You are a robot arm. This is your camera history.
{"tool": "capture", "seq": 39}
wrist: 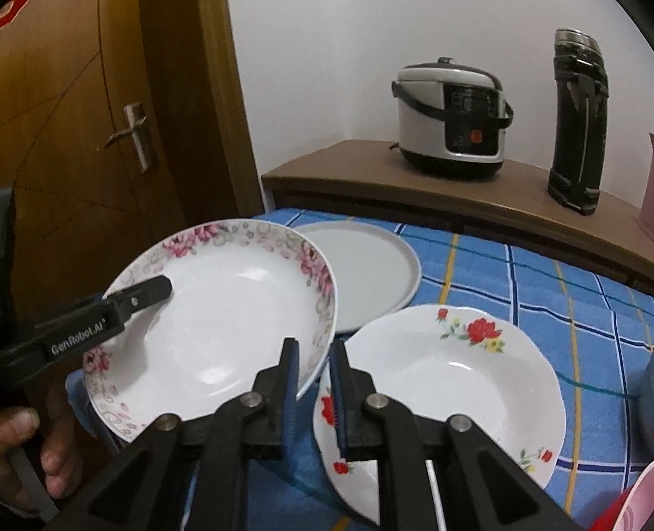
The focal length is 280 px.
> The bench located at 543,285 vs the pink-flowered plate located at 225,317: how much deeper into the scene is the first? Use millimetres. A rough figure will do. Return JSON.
{"answer_mm": 77}
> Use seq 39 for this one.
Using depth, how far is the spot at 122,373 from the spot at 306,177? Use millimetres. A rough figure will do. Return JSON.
{"answer_mm": 427}
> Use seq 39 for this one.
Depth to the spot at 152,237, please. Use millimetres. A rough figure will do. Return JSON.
{"answer_mm": 523}
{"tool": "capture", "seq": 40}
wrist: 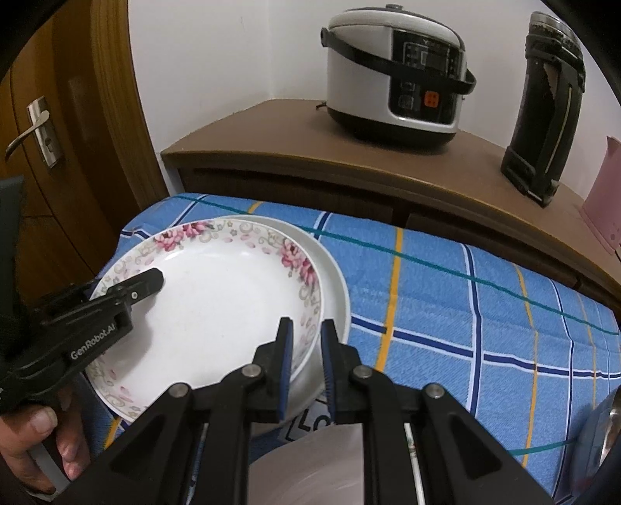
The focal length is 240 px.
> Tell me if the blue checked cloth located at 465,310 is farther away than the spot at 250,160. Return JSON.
{"answer": false}
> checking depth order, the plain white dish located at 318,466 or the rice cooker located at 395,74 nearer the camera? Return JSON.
{"answer": "plain white dish"}
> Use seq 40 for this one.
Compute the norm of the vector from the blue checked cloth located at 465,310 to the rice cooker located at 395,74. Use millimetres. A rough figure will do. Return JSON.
{"answer_mm": 259}
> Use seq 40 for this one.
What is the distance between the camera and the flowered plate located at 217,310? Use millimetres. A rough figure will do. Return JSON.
{"answer_mm": 160}
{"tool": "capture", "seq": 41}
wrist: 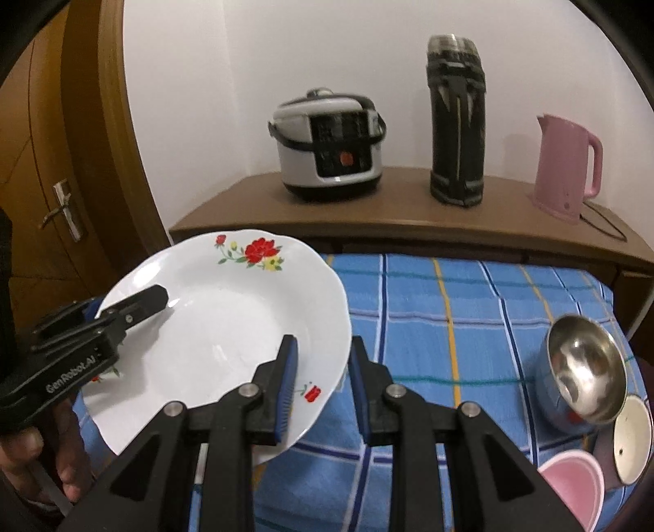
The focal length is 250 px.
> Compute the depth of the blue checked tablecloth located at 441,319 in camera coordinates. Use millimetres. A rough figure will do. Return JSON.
{"answer_mm": 261}
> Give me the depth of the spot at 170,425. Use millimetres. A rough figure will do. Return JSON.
{"answer_mm": 55}
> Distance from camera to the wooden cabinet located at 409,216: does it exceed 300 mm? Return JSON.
{"answer": true}
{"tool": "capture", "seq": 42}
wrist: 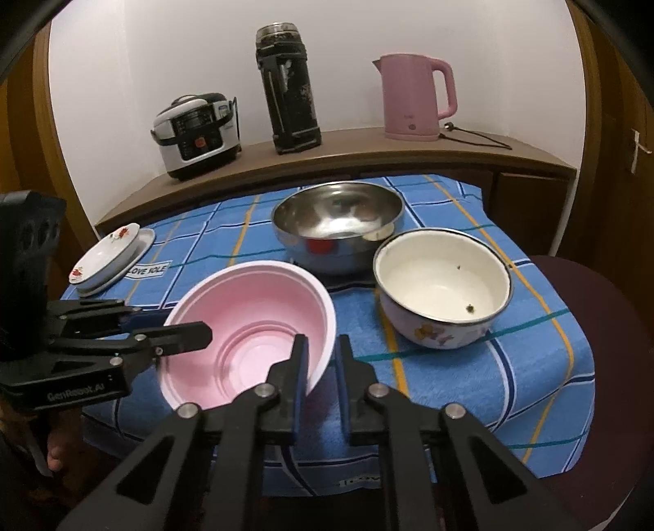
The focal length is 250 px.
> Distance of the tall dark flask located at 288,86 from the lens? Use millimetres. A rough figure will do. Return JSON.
{"answer_mm": 415}
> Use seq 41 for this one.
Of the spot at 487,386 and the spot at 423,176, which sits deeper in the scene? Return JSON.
{"answer": "spot at 423,176"}
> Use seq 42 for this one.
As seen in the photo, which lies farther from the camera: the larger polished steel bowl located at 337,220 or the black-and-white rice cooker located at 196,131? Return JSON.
{"answer": "black-and-white rice cooker"}
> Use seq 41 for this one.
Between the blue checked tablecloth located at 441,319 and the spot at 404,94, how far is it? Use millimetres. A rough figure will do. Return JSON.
{"answer_mm": 628}
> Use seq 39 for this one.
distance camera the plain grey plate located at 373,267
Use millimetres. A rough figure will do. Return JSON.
{"answer_mm": 311}
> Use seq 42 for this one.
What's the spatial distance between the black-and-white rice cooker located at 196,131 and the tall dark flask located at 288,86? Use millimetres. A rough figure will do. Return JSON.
{"answer_mm": 231}
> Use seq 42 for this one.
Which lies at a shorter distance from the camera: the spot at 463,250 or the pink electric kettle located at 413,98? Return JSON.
{"answer": "spot at 463,250"}
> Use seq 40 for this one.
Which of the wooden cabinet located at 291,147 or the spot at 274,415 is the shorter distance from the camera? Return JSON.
{"answer": "spot at 274,415"}
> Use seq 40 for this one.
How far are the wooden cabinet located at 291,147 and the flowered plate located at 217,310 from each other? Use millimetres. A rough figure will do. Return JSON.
{"answer_mm": 217}
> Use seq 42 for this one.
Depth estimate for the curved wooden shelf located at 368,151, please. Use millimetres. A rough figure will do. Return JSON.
{"answer_mm": 437}
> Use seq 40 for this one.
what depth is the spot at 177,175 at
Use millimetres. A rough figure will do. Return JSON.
{"answer_mm": 366}
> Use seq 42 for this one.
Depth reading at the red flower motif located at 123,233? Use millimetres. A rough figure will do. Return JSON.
{"answer_mm": 389}
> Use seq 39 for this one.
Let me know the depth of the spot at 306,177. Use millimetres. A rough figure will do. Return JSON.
{"answer_mm": 477}
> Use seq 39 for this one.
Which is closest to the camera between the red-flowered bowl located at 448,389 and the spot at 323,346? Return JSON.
{"answer": "spot at 323,346"}
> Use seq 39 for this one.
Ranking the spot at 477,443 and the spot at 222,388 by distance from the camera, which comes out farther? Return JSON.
{"answer": "spot at 222,388"}
